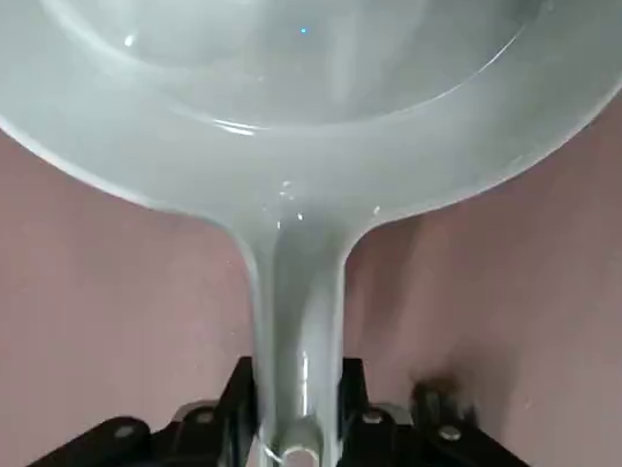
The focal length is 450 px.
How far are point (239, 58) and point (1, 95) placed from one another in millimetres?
81

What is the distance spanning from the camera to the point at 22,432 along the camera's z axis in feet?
0.828

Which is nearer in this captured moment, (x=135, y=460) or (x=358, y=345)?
(x=135, y=460)

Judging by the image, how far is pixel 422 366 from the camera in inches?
8.69

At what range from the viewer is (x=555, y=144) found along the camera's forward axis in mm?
133

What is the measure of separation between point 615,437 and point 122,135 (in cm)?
27.8

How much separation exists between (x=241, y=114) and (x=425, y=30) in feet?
0.258

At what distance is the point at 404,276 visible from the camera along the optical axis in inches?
8.01

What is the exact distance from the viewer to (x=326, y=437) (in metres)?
0.143

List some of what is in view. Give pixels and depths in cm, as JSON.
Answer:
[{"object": "dustpan", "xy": [300, 102], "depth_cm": 17.9}]

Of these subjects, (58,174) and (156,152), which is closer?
(156,152)

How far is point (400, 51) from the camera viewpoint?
173 millimetres

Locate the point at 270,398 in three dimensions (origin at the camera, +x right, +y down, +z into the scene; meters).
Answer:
(-0.013, 0.053, 0.143)

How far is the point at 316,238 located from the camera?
0.493 ft

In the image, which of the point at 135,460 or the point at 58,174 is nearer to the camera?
the point at 135,460

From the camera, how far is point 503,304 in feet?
0.673

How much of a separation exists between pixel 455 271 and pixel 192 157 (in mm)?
123

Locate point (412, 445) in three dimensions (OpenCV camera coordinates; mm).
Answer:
(24, 50, 105)
